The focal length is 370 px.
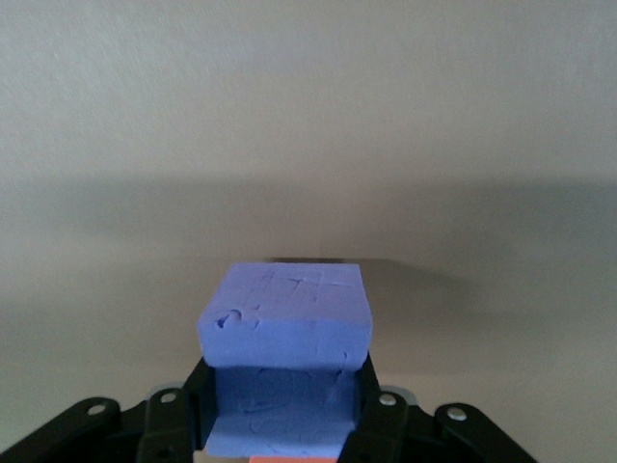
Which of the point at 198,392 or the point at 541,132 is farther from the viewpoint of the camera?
the point at 541,132

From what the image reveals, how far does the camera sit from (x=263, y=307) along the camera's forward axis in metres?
0.132

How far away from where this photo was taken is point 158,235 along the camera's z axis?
0.205m

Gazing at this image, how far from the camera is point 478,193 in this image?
0.621 feet

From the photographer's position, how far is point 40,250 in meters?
0.211

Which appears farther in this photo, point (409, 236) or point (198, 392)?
point (409, 236)

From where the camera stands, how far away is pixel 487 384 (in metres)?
0.218

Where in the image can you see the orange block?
(289, 460)

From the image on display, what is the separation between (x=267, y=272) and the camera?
6.39 inches

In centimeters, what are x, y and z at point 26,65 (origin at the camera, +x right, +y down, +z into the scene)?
(-14.0, -8.4, 18.3)

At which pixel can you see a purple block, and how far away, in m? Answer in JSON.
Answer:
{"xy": [286, 309], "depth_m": 0.131}

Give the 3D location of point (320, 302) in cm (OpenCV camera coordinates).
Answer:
(0.3, 2.4, 13.7)

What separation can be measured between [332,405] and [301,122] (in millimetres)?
128

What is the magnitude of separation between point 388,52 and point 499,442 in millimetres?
160

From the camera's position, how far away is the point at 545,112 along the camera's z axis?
0.177 metres

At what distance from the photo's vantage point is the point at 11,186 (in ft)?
0.660

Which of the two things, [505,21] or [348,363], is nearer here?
[348,363]

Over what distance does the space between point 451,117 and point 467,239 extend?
0.063m

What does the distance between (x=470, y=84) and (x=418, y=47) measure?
0.099 ft
